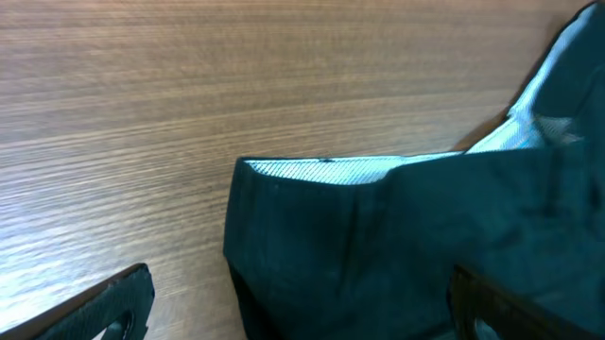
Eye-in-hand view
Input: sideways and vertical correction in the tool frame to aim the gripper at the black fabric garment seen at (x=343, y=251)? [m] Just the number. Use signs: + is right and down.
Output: (+0.024, +0.050)
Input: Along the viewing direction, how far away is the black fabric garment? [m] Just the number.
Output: 0.181
